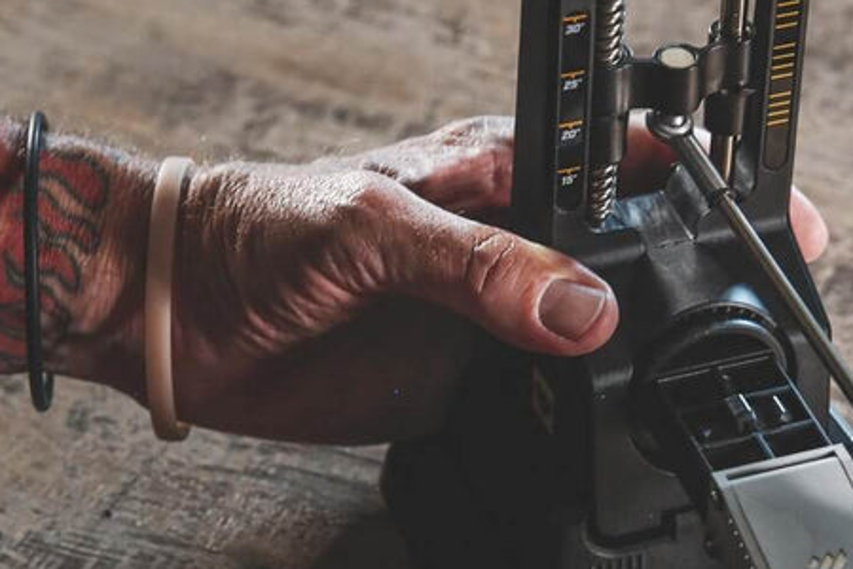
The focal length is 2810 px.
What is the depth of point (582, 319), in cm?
61.9
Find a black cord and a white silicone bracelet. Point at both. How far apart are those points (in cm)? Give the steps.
Black cord: pixel (31, 262), depth ≈ 68.1 cm
White silicone bracelet: pixel (163, 298), depth ≈ 68.7 cm
Gap in the image plane ≈ 3.2 cm
Depth gap = 68.7 - 68.1 = 0.6 cm
Straight-line distance = √(gap in the image plane² + depth gap²) = √(3.2² + 0.6²) = 3.3 cm
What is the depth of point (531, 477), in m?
0.65
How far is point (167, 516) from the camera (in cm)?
69.6
